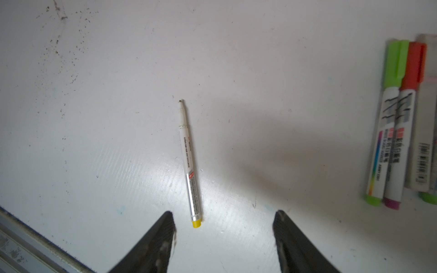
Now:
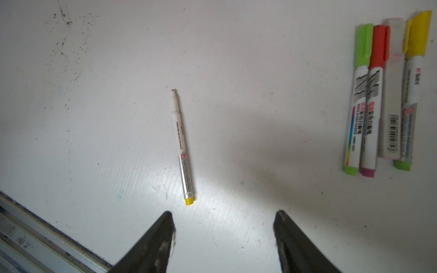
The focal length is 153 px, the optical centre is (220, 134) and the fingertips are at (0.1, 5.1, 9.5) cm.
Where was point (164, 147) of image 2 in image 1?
[169, 163]
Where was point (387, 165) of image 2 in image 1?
[413, 196]
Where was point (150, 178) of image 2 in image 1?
[154, 195]
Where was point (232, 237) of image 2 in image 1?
[241, 262]
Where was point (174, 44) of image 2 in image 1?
[183, 49]
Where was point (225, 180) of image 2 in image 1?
[235, 201]
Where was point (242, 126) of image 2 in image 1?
[255, 145]
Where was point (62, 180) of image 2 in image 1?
[58, 192]
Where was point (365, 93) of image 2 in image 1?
[394, 118]
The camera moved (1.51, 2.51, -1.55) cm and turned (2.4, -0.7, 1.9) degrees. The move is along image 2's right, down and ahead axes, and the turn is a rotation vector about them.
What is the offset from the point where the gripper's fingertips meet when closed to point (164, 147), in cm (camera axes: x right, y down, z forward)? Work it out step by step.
Match in image 1: (169, 163)
Lens distortion: small
Without the rotation = (169, 163) rotated by (-2.4, 0.7, -1.9) degrees = (172, 171)
Shift in y = 171 − 147 = 24 px
Pixels from centre = 171 − 134 = 37 px
Depth = (focal length × move down − pixels from centre × move ahead) / shift = (153 × 2.51 − 37 × (-1.55)) / 24 = (384.03 − (-57.35)) / 24 = 441.38 / 24 = 18.4 cm
Right of the camera = (x − centre x) × depth / focal length = (164 − 220) × 18.4 / 153 = -6.7 cm
Down from the camera = (y − centre y) × depth / focal length = (147 − 134) × 18.4 / 153 = 1.6 cm
Offset = (right, down, depth) − fingertips = (-6.7, 1.6, 18.4) − (0.1, 5.1, 9.5) = (-6.8, -3.5, 8.9) cm
Is that point where the fingertips would close? no
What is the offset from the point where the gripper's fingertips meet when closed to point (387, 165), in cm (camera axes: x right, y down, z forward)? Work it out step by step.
Match in image 1: (413, 196)
Lens distortion: small
Without the rotation = (413, 196) rotated by (-2.4, 0.7, -1.9) degrees = (424, 198)
Shift in x = 424 − 387 = 37 px
Pixels from centre = 424 − 220 = 204 px
Depth = (focal length × move right − pixels from centre × move ahead) / shift = (153 × 1.51 − 204 × (-1.55)) / 37 = (231.03 − (-316.2)) / 37 = 547.23 / 37 = 14.8 cm
Right of the camera = (x − centre x) × depth / focal length = (387 − 220) × 14.8 / 153 = 16.2 cm
Down from the camera = (y − centre y) × depth / focal length = (165 − 134) × 14.8 / 153 = 3.0 cm
Offset = (right, down, depth) − fingertips = (16.2, 3.0, 14.8) − (0.1, 5.1, 9.5) = (16.1, -2.1, 5.3) cm
Is that point where the fingertips would close? no
